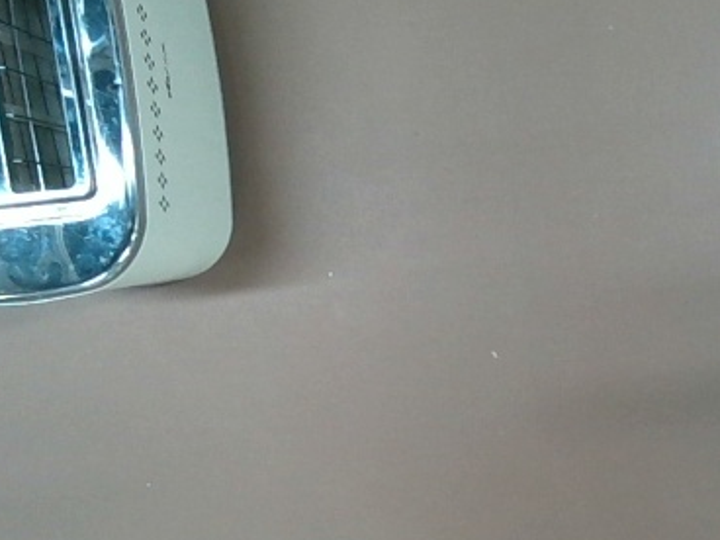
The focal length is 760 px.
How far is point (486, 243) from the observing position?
0.573 meters

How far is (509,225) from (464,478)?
0.658 ft

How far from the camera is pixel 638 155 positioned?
1.813ft

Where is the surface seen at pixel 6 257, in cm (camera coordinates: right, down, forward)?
(-19.0, -0.5, 44.4)

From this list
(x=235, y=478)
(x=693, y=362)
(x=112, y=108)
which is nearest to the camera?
(x=112, y=108)

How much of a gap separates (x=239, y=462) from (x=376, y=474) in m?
0.110

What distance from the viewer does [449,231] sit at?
57.7cm

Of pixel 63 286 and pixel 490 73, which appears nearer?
pixel 63 286

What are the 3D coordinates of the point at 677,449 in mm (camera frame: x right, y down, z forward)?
(248, 139, 555)

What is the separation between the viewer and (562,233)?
564 millimetres

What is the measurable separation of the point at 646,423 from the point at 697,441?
43 millimetres

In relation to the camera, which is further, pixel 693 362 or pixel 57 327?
pixel 57 327

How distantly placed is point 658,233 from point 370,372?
0.244 m

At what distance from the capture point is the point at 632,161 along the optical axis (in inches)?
21.79

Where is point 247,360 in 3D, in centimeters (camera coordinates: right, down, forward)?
(-8.6, 7.2, 60.7)

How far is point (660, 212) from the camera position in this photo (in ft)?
1.809

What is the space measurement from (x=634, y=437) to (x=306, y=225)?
302 mm

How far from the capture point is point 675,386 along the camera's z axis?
0.554 m

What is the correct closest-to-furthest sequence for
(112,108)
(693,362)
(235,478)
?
(112,108) < (693,362) < (235,478)

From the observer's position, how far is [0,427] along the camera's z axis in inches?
25.25

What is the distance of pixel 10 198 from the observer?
446 mm

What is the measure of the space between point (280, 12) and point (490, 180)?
0.197 m

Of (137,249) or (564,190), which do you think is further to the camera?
(564,190)
